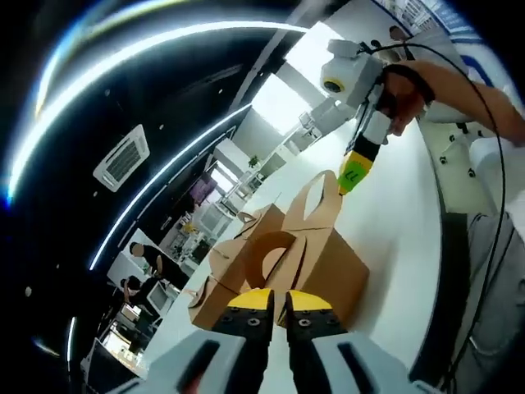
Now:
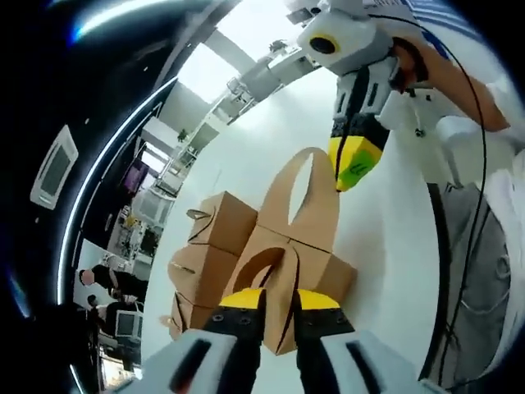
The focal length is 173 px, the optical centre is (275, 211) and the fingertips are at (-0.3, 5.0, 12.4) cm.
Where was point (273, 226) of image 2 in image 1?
[293, 222]
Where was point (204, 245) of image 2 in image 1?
[244, 240]
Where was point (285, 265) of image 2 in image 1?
[295, 248]
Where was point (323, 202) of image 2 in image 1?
[329, 203]
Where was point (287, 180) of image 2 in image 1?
[306, 190]
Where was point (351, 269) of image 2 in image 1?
[364, 267]
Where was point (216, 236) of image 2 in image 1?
[255, 235]
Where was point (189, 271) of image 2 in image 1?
[225, 257]
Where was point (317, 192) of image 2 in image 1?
[326, 197]
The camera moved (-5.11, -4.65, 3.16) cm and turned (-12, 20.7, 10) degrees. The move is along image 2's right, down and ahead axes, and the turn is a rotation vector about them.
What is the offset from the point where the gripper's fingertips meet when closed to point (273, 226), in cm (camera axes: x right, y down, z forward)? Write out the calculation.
In image 1: (293, 222)
Lens distortion: small
With the camera's turn undone = (293, 222) rotated by (12, -20.7, -10) degrees = (228, 187)
Disparity in x = 228 − 273 = -45 px
Pixels from centre = 228 − 275 = -47 px
Depth = (focal length × move right − pixels from centre × move ahead) ÷ disparity = (173 × (-5.11) − (-47) × 3.16) ÷ (-45) = (-884.03 − (-148.52)) ÷ (-45) = -735.51 ÷ (-45) = 16.3 cm
Right of the camera = (x − centre x) × depth ÷ focal length = (273 − 275) × 16.3 ÷ 173 = -0.2 cm
Down from the camera = (y − centre y) × depth ÷ focal length = (226 − 211) × 16.3 ÷ 173 = 1.4 cm
From the fingertips = (right, down, depth) − fingertips = (-0.2, 1.4, 16.3) − (-0.3, 5.0, 12.4) = (0.1, -3.6, 3.9) cm
Between the fingers? no
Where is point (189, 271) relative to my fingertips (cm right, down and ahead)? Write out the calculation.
In image 1: (225, 257)
Lens distortion: too large to triangulate
Estimated depth ≈ 23.2 cm
Right of the camera ≈ -13.2 cm
Down from the camera ≈ 9.2 cm
From the fingertips = (right, down, depth) − fingertips = (-13.2, 9.2, 23.2) − (-0.3, 5.0, 12.4) = (-12.9, 4.2, 10.8) cm
Between the fingers? no
